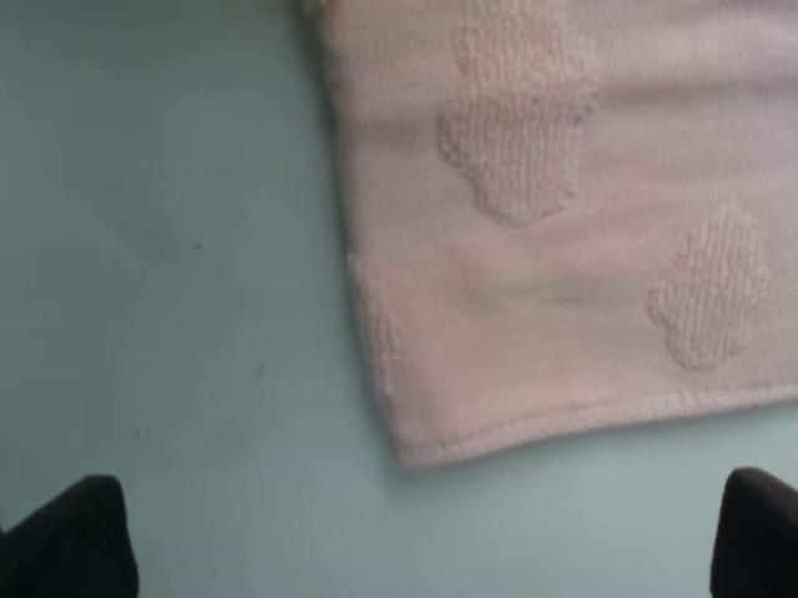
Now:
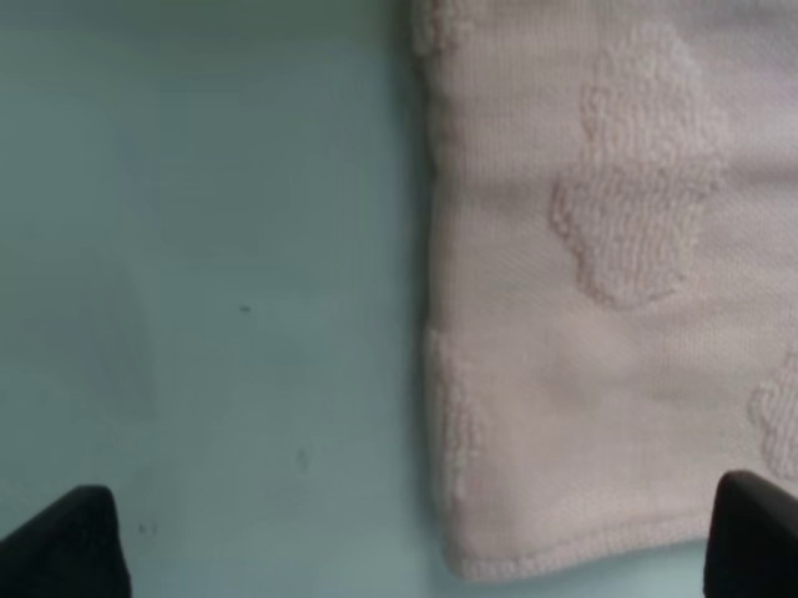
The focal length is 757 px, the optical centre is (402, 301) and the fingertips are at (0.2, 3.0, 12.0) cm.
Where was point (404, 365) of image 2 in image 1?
[334, 287]
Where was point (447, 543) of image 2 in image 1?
[389, 436]
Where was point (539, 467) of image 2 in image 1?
[456, 366]
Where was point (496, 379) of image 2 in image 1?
[409, 292]
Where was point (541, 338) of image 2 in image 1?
[447, 255]
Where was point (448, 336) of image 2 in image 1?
[361, 259]
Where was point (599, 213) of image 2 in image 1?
[483, 142]
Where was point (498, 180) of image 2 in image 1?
[384, 118]
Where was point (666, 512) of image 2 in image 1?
[580, 402]
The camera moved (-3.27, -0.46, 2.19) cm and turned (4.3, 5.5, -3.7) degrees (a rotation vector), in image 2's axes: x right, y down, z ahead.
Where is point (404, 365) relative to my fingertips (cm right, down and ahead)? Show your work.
Match in image 1: (334, 287)
Lens distortion: small
Without the rotation = (334, 287) rotated by (-4.3, -5.5, 3.7) degrees = (259, 337)
Shift in x = 259 - 404 = -145 px
Pixels from centre = 259 - 402 = -143 px
Depth = (focal length * move right - pixels from centre * move ahead) / shift = (757 * (-3.27) - (-143) * 2.19) / (-145) = (-2475.39 - (-313.17)) / (-145) = -2162.22 / (-145) = 14.9 cm
Right of the camera = (x - centre x) * depth / focal length = (404 - 402) * 14.9 / 757 = 0.0 cm
Down from the camera = (y - centre y) * depth / focal length = (365 - 301) * 14.9 / 757 = 1.3 cm
From the fingertips = (right, down, depth) - fingertips = (0.0, 1.3, 14.9) - (0.2, 3.0, 12.0) = (-0.2, -1.7, 2.9) cm
Between the fingers? no
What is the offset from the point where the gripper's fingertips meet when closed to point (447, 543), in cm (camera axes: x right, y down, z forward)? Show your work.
Match in image 1: (389, 436)
Lens distortion: small
Without the rotation = (389, 436) rotated by (-4.3, -5.5, 3.7) degrees = (304, 493)
Shift in x = 304 - 447 = -143 px
Pixels from centre = 304 - 402 = -98 px
Depth = (focal length * move right - pixels from centre * move ahead) / shift = (757 * (-3.27) - (-98) * 2.19) / (-143) = (-2475.39 - (-214.62)) / (-143) = -2260.77 / (-143) = 15.8 cm
Right of the camera = (x - centre x) * depth / focal length = (447 - 402) * 15.8 / 757 = 0.9 cm
Down from the camera = (y - centre y) * depth / focal length = (543 - 301) * 15.8 / 757 = 5.1 cm
From the fingertips = (right, down, depth) - fingertips = (0.9, 5.1, 15.8) - (0.2, 3.0, 12.0) = (0.7, 2.1, 3.8) cm
Between the fingers? no
